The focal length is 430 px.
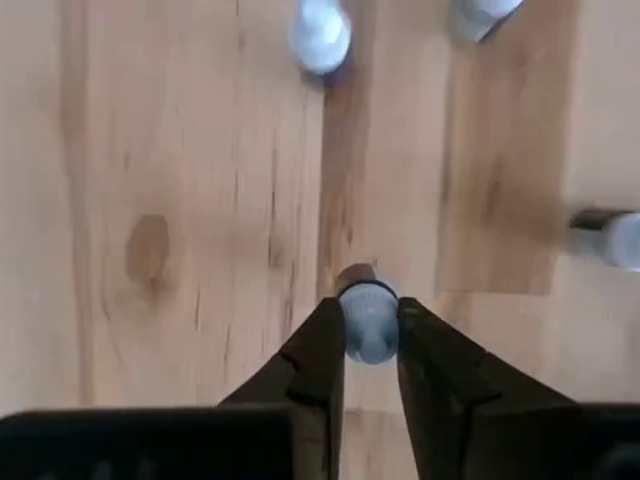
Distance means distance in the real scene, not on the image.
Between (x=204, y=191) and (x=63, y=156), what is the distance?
5.6cm

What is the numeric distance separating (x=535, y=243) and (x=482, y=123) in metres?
0.049

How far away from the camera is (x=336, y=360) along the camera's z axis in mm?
74

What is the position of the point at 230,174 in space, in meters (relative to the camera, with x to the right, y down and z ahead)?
(-0.033, -0.025, 0.164)

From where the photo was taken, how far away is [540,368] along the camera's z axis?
164mm

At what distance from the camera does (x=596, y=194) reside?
15.5 centimetres

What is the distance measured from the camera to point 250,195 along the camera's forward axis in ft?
0.538

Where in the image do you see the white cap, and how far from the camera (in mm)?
[367, 306], 110 mm

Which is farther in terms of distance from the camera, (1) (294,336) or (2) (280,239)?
(2) (280,239)

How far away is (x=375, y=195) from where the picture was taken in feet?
0.530

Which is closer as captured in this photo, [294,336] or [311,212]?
[294,336]

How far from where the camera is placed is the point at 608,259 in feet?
0.436

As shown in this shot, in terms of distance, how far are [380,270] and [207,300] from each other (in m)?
0.069

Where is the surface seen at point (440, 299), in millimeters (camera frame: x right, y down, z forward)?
(46, 23, 165)

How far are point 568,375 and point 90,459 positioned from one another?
175 millimetres

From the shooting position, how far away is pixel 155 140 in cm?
16.4

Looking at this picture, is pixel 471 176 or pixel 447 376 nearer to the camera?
pixel 447 376

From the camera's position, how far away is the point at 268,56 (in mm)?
158
